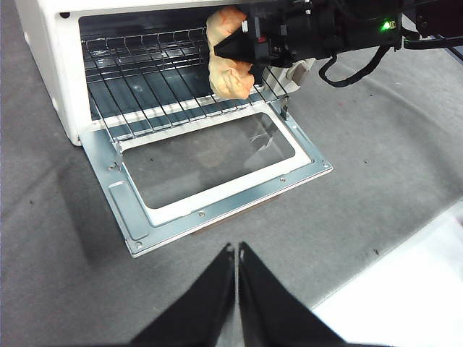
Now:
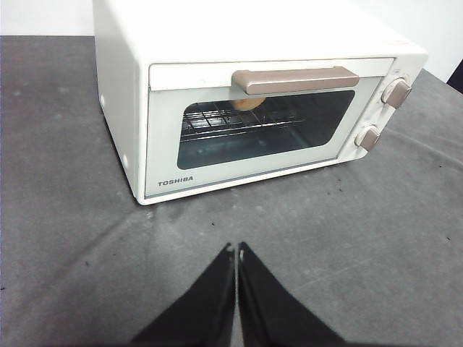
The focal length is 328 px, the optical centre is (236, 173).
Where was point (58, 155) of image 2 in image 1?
out of view
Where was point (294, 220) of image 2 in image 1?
[229, 153]
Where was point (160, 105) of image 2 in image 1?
[77, 52]
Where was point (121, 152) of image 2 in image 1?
[51, 93]
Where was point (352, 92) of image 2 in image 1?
hidden
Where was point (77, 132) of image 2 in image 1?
[6, 71]
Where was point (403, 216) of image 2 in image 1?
[328, 144]
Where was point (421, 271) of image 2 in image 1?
[336, 191]
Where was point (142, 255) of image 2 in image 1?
[84, 191]
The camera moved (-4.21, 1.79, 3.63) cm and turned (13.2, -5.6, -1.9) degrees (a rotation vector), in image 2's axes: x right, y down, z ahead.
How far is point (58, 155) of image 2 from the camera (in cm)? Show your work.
Same point in image 1: out of view, so can't triangulate
Depth by eye ≈ 43.0 cm
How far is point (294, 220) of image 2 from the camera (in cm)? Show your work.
Same point in image 1: (229, 153)
Lens distortion: small
With the camera's turn undone = (229, 153) rotated by (-13.2, 5.6, 1.9) degrees = (261, 230)
Shift in x = 261 - 294 = -33 px
Pixels from centre = 261 - 236 = 25 px
Depth = (focal length * move right - pixels from centre * move ahead) / shift = (328 * (-4.21) - 25 * 3.63) / (-33) = (-1380.88 - 90.75) / (-33) = -1471.63 / (-33) = 44.6 cm
